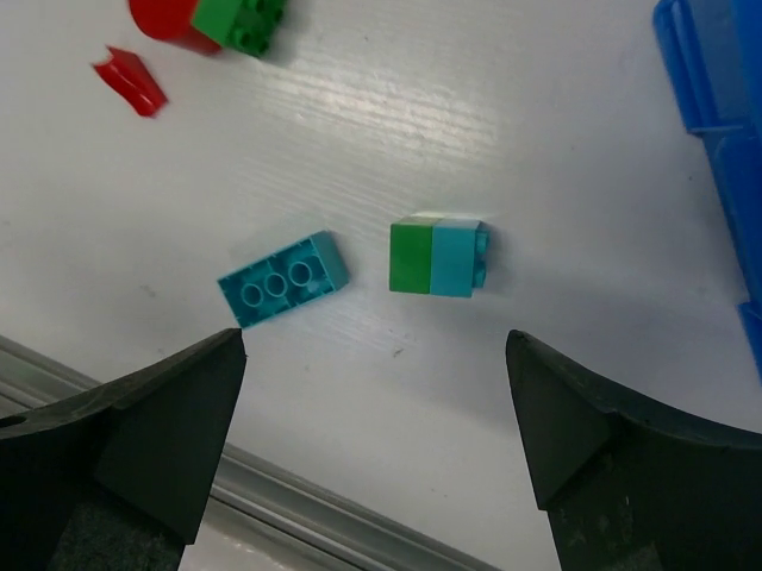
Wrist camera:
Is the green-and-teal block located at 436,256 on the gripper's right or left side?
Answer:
right
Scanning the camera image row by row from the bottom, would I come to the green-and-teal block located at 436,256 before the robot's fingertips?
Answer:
nope
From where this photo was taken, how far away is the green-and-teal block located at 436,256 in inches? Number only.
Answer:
8.2
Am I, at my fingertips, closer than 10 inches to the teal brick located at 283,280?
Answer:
yep
